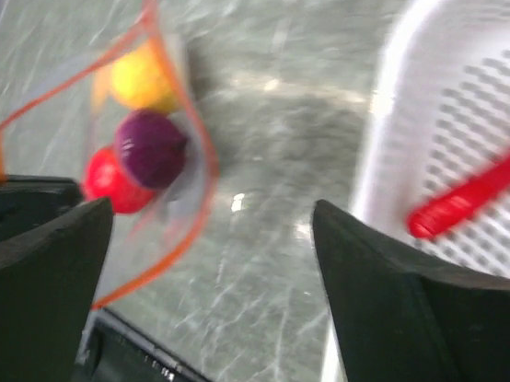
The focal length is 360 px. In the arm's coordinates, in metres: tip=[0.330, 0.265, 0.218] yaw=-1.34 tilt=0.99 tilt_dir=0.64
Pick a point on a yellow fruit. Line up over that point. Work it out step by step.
Yellow fruit: at (138, 81)
Going straight down, the gripper lands at: (337, 182)
Error right in the picture ≈ -0.175 m
Error up in the picture ≈ 0.096 m
Picture right, in the arm's axes = (cos(yaw), sin(yaw)) = (cos(-1.34), sin(-1.34)) = (0.229, -0.973)
Picture up, in the arm's axes = (-sin(yaw), cos(yaw)) = (0.973, 0.229)
Move = error right · picture right + error up · picture up = -0.175 · (0.229, -0.973) + 0.096 · (0.973, 0.229) = (0.053, 0.192) m
Goal = tip + move = (0.330, 0.265) + (0.053, 0.192) = (0.383, 0.457) m
Distance to move = √(0.053² + 0.192²) = 0.199 m
Lined up before moving (within 0.02 m)? 0.199 ≥ 0.02, so no
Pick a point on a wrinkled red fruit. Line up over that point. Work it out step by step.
Wrinkled red fruit: at (106, 179)
Going straight down, the gripper lands at: (337, 182)
Error right in the picture ≈ -0.215 m
Error up in the picture ≈ 0.000 m
Picture right, in the arm's axes = (cos(yaw), sin(yaw)) = (cos(-1.34), sin(-1.34)) = (0.229, -0.973)
Picture up, in the arm's axes = (-sin(yaw), cos(yaw)) = (0.973, 0.229)
Move = error right · picture right + error up · picture up = -0.215 · (0.229, -0.973) + 0.000 · (0.973, 0.229) = (-0.049, 0.209) m
Goal = tip + move = (0.330, 0.265) + (-0.049, 0.209) = (0.281, 0.474) m
Distance to move = √((-0.049)² + 0.209²) = 0.215 m
Lined up before moving (within 0.02 m)? 0.215 ≥ 0.02, so no
